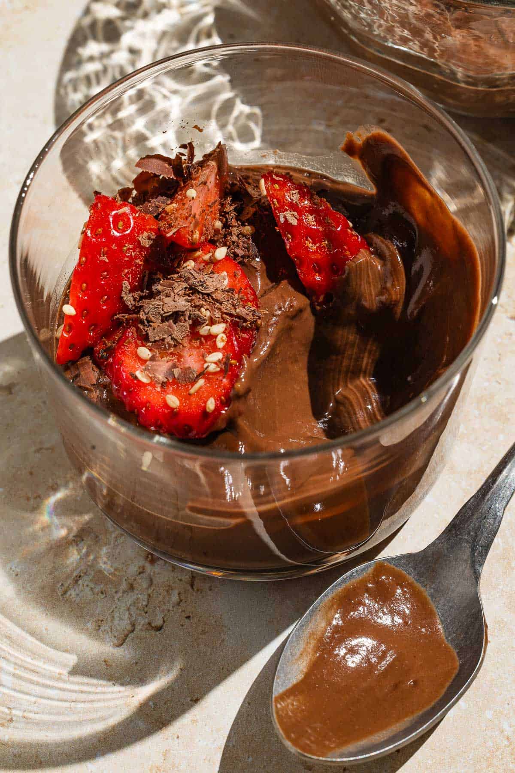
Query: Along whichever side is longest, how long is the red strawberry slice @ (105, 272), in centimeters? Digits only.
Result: 3.1
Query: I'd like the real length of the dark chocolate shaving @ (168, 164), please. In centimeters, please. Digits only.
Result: 1.1
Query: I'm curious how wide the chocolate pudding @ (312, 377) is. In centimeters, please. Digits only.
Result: 7.9
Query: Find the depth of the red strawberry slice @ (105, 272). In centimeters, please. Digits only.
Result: 21.2
